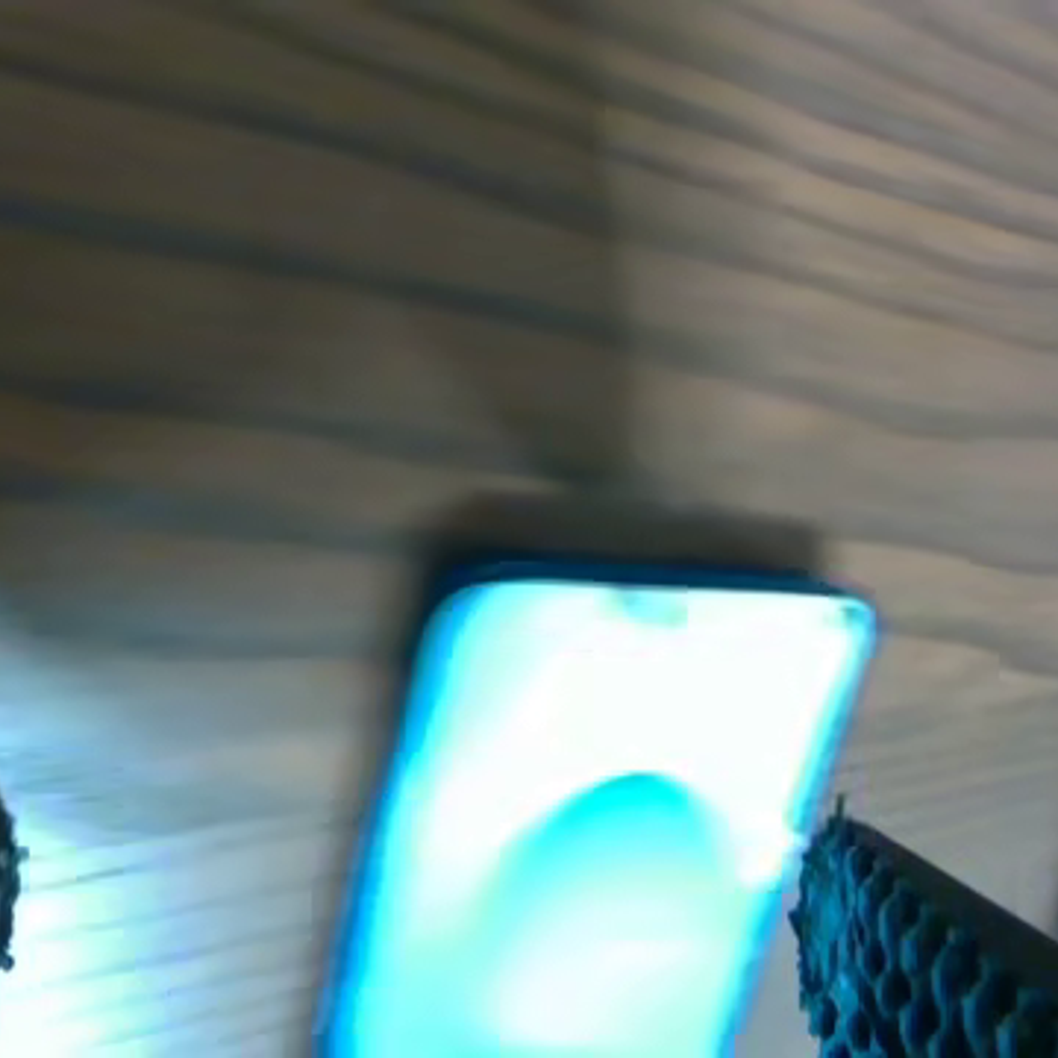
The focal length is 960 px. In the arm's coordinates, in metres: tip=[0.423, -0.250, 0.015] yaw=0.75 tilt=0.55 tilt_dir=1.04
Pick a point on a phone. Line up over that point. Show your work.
Phone: pixel (630, 692)
Where the gripper would land: (316, 771)
Offset right in the image ≈ 0.039 m
Offset up in the image ≈ 0.006 m
Image right, in the arm's axes = (cos(yaw), sin(yaw)) = (cos(0.75), sin(0.75)) = (0.732, 0.682)
Image up, in the arm's axes = (-sin(yaw), cos(yaw)) = (-0.682, 0.732)
Move = offset right * image right + offset up * image up = 0.039 * (0.732, 0.682) + 0.006 * (-0.682, 0.732) = (0.024, 0.031) m
New position = tip + move = (0.423, -0.250) + (0.024, 0.031) = (0.447, -0.219) m
Length of the move = sqrt(0.024^2 + 0.031^2) = 0.039 m
Lined up already (within 0.02 m)? 0.039 >= 0.02, so no
